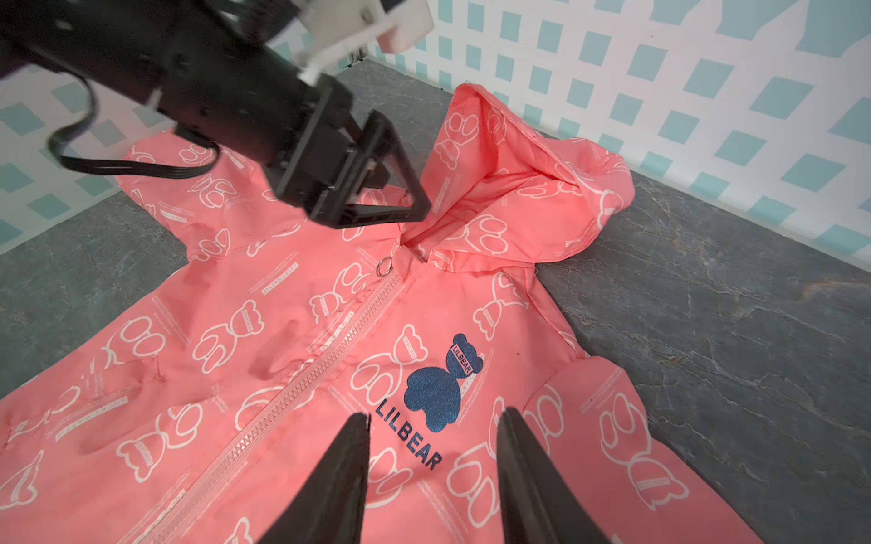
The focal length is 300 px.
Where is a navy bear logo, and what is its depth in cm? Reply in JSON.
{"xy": [433, 395], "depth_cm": 24.4}
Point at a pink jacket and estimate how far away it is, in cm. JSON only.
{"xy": [168, 437], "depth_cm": 23.4}
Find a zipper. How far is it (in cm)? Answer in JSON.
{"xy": [225, 467], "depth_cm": 22.2}
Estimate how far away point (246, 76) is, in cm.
16.0
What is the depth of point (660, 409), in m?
0.23
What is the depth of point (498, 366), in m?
0.23
